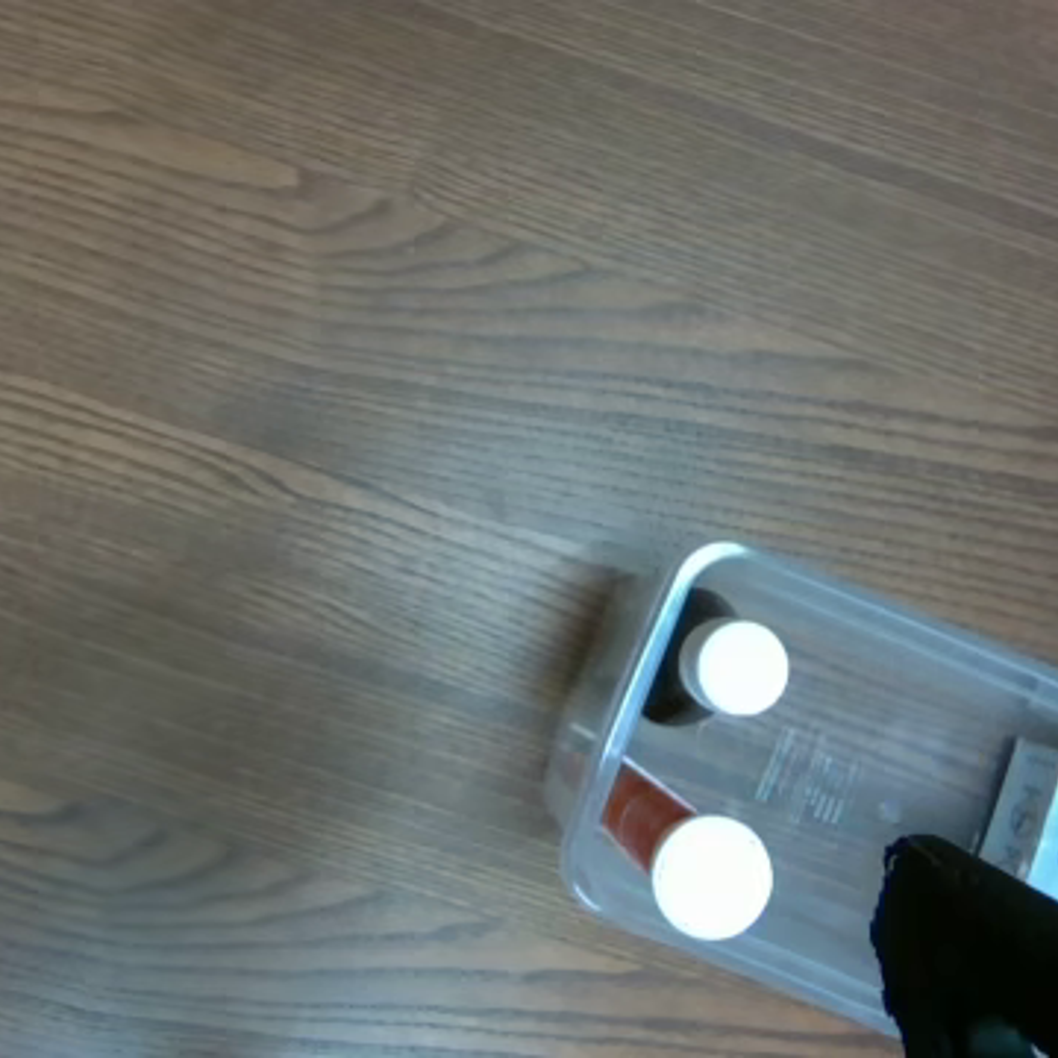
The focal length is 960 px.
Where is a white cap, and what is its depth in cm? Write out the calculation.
Pixel: (712, 868)
Edges: (650, 878), (771, 878)
Span in the image = 771 - 650 = 121 px
Physical span ≈ 3.4 cm
Depth = focal length * physical span / span in the image = 960 * 3.4 / 121 = 27.0 cm
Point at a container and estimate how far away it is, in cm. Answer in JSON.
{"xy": [841, 768], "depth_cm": 41.6}
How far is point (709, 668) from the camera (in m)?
0.296
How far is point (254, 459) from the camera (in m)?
0.403
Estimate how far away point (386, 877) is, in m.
0.399
